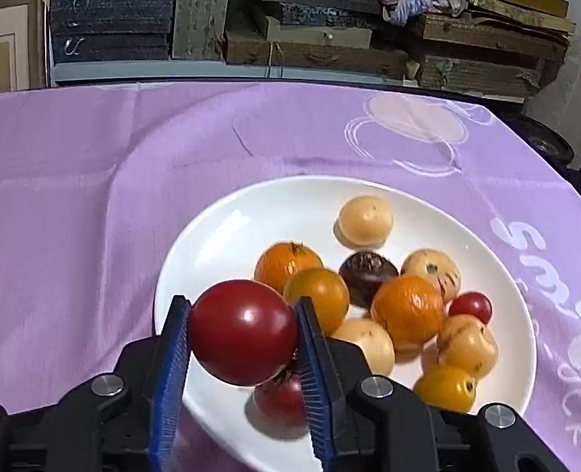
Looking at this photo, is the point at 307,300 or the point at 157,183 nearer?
the point at 307,300

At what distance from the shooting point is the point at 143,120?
0.456 meters

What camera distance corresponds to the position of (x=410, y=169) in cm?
45.2

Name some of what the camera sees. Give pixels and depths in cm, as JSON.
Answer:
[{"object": "dark red round fruit", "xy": [243, 332], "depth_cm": 10.4}, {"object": "purple tablecloth", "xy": [6, 229], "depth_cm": 29.4}, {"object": "white plate", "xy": [228, 236], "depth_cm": 30.1}]

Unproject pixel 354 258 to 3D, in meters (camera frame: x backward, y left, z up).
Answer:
(-0.292, -0.046, -0.016)

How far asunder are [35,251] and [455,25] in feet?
4.372

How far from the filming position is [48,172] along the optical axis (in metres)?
0.357

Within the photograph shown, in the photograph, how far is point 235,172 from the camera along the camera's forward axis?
399 millimetres

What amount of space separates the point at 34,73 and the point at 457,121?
1107mm

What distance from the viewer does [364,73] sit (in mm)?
1318

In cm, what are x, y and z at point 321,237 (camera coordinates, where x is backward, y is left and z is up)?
(-33.6, -2.5, -0.1)

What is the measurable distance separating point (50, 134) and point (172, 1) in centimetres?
89.2

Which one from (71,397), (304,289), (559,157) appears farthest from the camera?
(559,157)

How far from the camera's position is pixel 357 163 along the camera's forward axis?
442mm

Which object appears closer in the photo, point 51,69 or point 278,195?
point 278,195

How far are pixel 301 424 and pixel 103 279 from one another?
0.543ft

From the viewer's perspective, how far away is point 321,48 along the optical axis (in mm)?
1233

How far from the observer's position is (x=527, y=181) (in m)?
0.488
